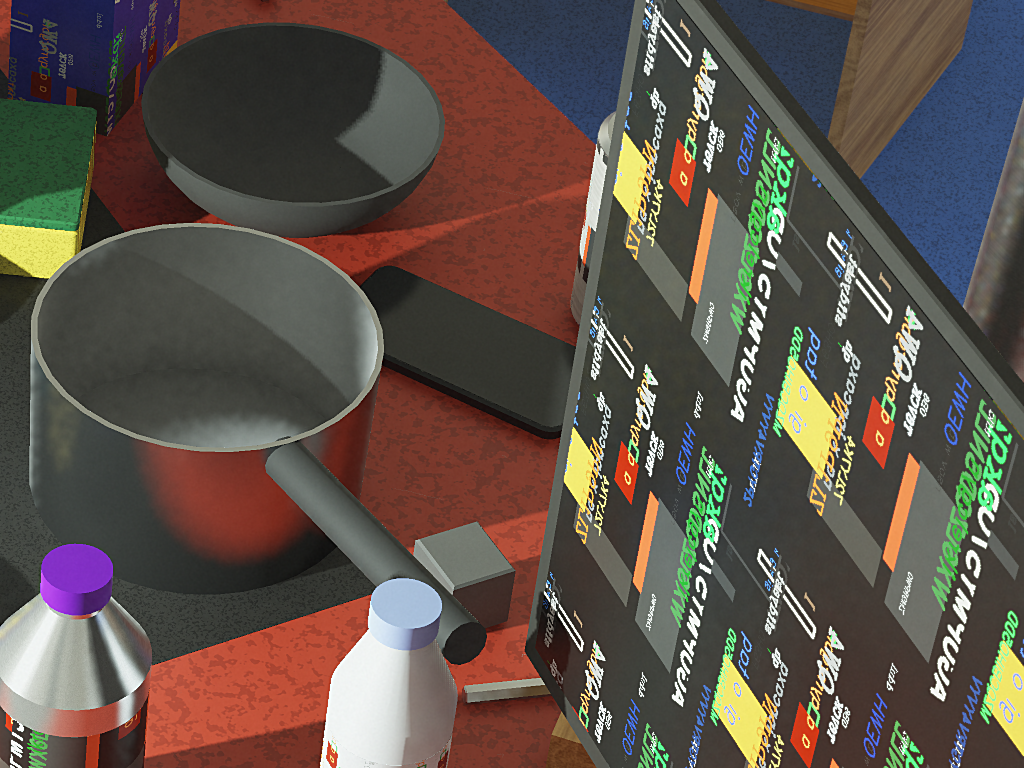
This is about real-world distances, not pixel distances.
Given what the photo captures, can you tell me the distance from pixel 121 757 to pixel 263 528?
201mm

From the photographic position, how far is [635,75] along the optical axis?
4.706ft

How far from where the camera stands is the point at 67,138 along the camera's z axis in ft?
6.584

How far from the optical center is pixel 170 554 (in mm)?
1797

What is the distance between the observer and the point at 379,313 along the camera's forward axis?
1.978 meters

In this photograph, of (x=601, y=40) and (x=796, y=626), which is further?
(x=601, y=40)

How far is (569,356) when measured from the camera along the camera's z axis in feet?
6.462

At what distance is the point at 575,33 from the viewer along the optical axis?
3.850 metres

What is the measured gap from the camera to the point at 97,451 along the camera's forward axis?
1.771 meters

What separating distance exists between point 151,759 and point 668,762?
30.4 cm

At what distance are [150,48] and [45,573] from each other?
1.917 feet

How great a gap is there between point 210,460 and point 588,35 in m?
2.142

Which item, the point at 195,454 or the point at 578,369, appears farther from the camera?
the point at 195,454

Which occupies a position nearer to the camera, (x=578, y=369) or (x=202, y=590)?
(x=578, y=369)

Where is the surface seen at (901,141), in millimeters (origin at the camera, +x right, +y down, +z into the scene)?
(390, -243, 3775)

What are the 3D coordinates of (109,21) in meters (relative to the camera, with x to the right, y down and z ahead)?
(-0.216, -0.195, 2.027)

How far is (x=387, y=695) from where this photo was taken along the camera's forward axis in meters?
1.587
